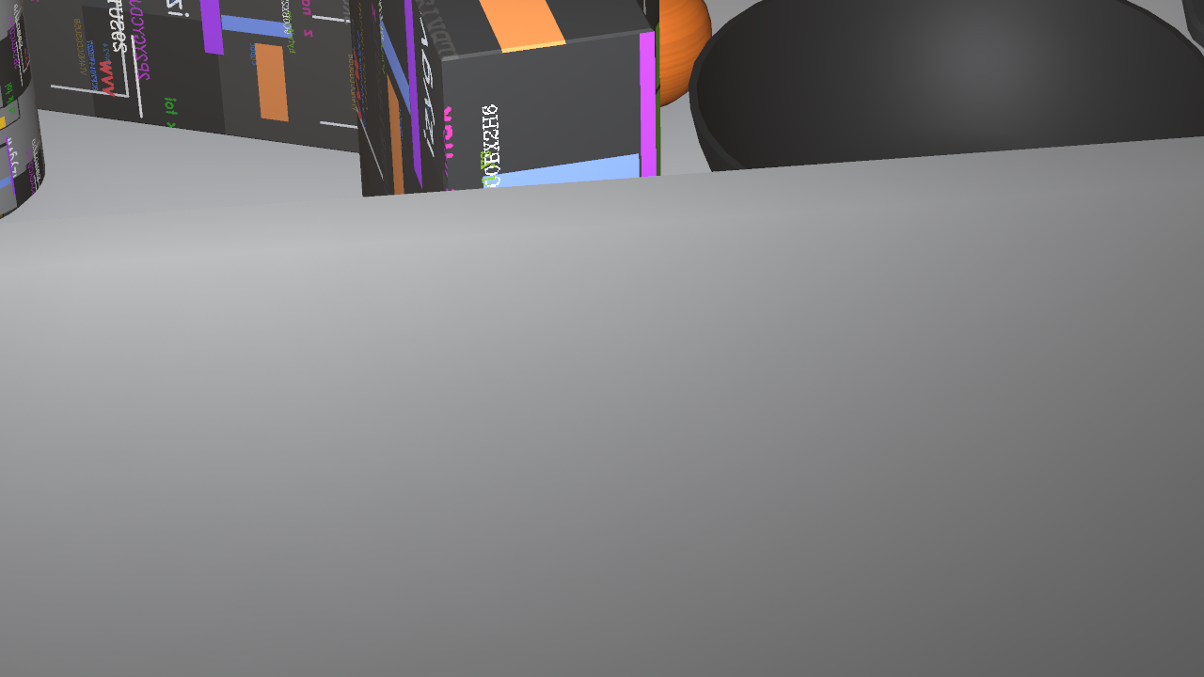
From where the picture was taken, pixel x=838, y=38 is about 125cm away.
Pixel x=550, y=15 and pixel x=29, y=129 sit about 36cm from each other.
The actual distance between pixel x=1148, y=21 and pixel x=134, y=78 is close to 39cm.
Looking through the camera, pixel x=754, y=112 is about 123cm away.
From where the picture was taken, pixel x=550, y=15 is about 94cm away.
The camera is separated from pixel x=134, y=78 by 129cm.
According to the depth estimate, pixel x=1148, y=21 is 122cm from the camera.
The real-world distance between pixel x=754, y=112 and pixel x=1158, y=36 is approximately 15cm.
